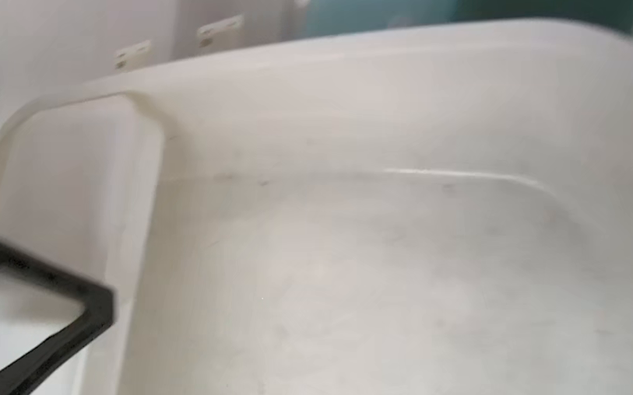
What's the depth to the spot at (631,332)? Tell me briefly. Approximately 21.8 centimetres.
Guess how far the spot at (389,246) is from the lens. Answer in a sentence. Its depth is about 25.9 centimetres.
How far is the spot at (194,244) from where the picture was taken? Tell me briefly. Around 30.0 centimetres.
